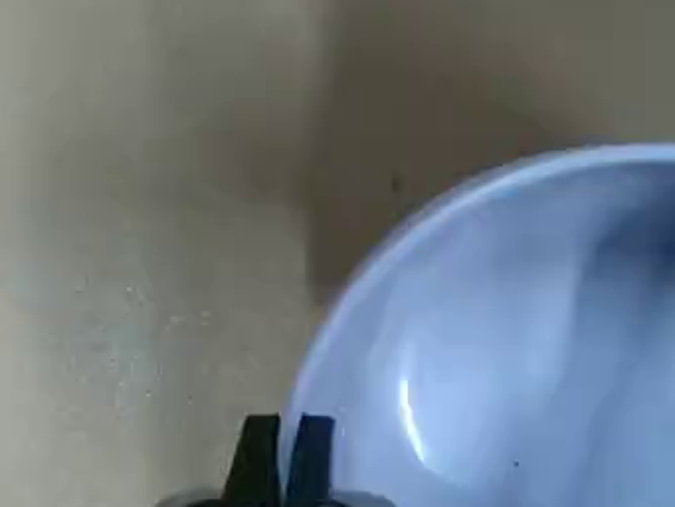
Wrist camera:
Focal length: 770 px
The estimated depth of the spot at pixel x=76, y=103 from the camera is 184 millimetres.
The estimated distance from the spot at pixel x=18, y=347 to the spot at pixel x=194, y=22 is 98 millimetres.
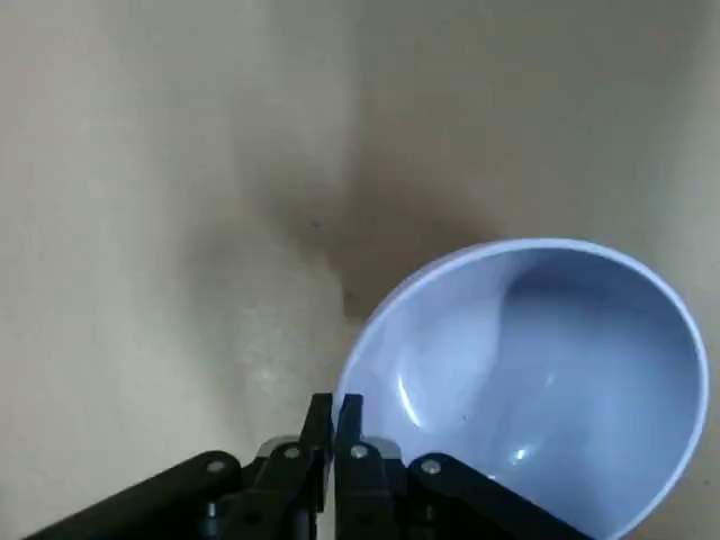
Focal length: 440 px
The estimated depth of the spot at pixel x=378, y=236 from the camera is 190 millimetres.
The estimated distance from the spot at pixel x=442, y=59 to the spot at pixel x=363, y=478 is 152 millimetres.
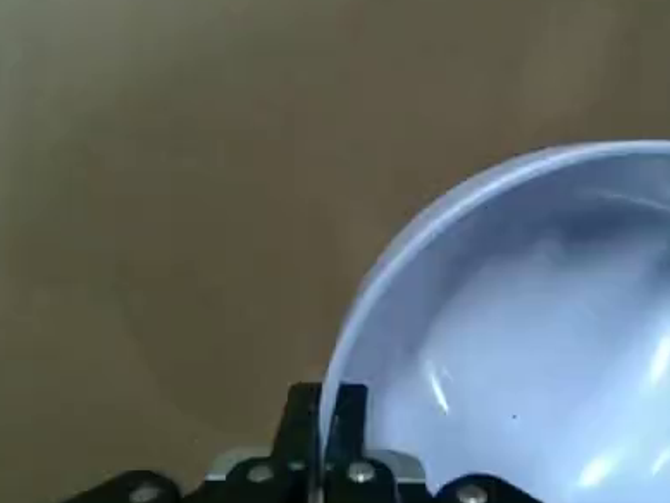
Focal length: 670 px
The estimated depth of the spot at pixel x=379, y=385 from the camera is 171 millimetres.
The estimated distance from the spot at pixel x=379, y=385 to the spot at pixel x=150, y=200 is 85 millimetres.
